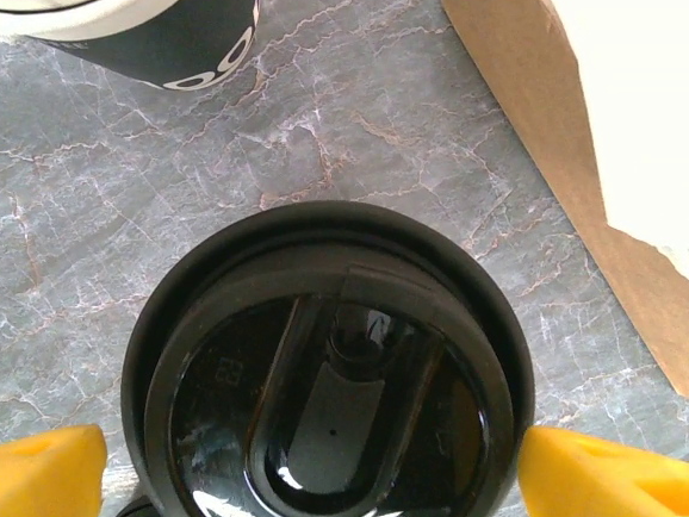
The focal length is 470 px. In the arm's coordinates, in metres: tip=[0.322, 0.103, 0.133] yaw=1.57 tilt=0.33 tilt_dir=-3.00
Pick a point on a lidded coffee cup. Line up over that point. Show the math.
Lidded coffee cup: pixel (326, 396)
Spot straight below the gripper: (314, 441)
Error right in the picture ≈ 0.002 m
Error up in the picture ≈ 0.010 m
Picture right, in the arm's axes = (cos(yaw), sin(yaw)) = (cos(1.57), sin(1.57)) = (0.001, 1.000)
Picture up, in the arm's axes = (-sin(yaw), cos(yaw)) = (-1.000, 0.001)
Move = error right * picture right + error up * picture up = 0.002 * (0.001, 1.000) + 0.010 * (-1.000, 0.001) = (-0.010, 0.002) m
Goal = tip + move = (0.322, 0.103) + (-0.010, 0.002) = (0.312, 0.105) m
Length of the move = sqrt((-0.010)^2 + 0.002^2) = 0.010 m
Already lined up (within 0.02 m)? 0.010 < 0.02, so yes
